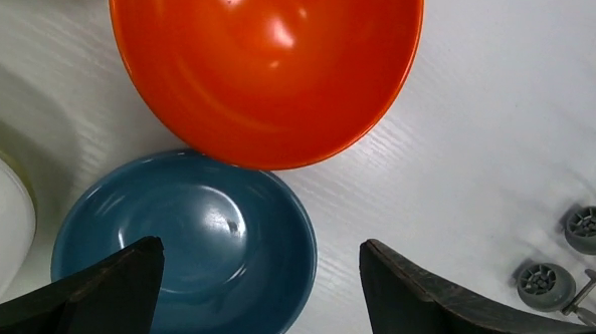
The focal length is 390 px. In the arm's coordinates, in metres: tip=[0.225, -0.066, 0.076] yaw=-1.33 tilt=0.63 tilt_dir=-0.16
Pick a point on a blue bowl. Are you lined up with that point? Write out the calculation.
Blue bowl: pixel (194, 248)
Spot straight below the gripper: (234, 199)
Offset right in the picture ≈ -0.022 m
Offset up in the picture ≈ -0.027 m
Picture right, in the arm's axes = (cos(yaw), sin(yaw)) = (cos(-1.33), sin(-1.33)) = (0.238, -0.971)
Picture up, in the arm's axes = (-sin(yaw), cos(yaw)) = (0.971, 0.238)
Move = offset right × picture right + offset up × picture up = -0.022 × (0.238, -0.971) + (-0.027) × (0.971, 0.238) = (-0.031, 0.015) m
Target = tip + move = (0.225, -0.066) + (-0.031, 0.015) = (0.194, -0.051) m
Length of the move = √((-0.031)² + 0.015²) = 0.034 m
Lined up (within 0.02 m)? 0.034 ≥ 0.02, so no
